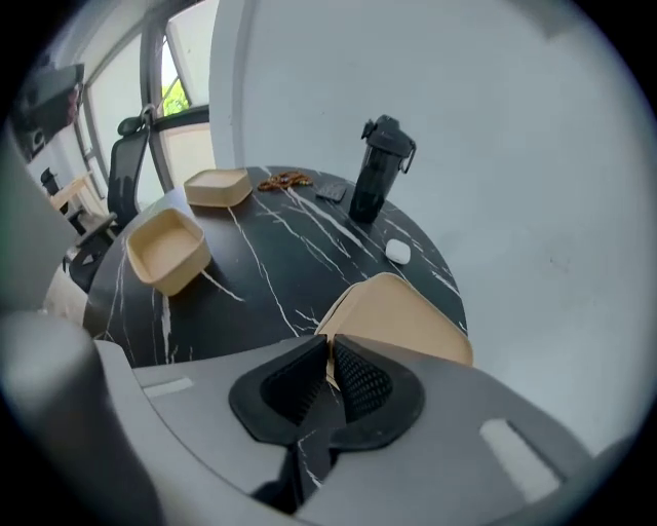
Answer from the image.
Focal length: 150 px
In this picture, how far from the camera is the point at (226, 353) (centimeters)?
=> 14.5 centimeters
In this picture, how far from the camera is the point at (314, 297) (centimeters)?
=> 21.7 centimeters
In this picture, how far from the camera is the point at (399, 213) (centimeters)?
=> 44.1 centimeters
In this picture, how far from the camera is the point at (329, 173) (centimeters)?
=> 53.4 centimeters
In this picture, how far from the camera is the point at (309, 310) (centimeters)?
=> 20.2 centimeters
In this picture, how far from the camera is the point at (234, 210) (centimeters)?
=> 30.8 centimeters
